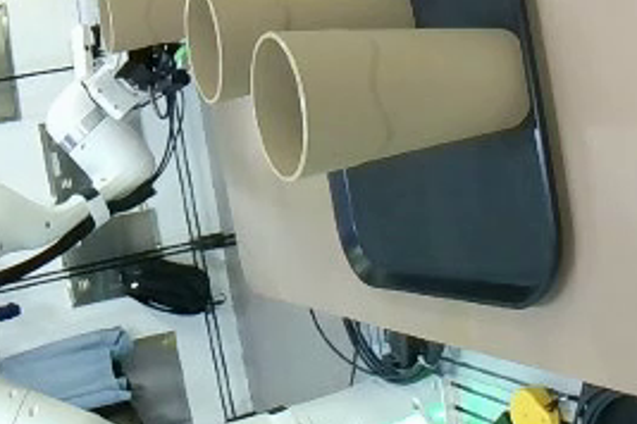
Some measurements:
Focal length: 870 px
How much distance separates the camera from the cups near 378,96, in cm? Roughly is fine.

The cups near 378,96 sits about 47 cm away.

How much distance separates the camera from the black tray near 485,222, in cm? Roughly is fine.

The black tray near 485,222 sits about 61 cm away.

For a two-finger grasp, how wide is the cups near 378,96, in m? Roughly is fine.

Around 0.07 m, I'd say.

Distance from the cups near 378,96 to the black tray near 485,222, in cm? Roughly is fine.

~17 cm

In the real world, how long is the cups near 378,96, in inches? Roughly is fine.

7 in, roughly.

